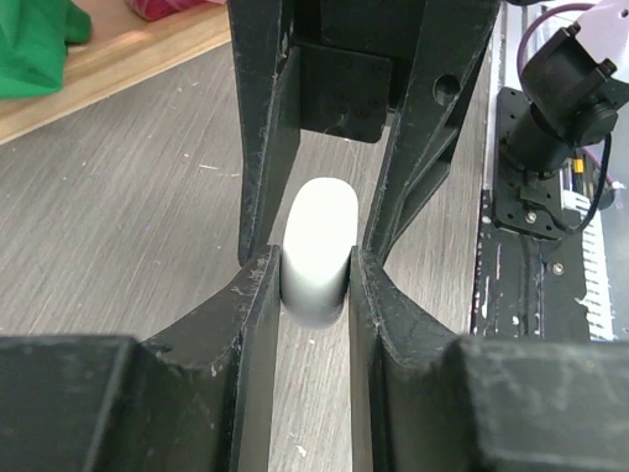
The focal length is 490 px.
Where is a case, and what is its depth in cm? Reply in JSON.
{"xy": [319, 250], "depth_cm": 13.5}
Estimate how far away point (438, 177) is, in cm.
21.1
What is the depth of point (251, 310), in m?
0.094
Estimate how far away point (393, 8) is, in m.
0.166
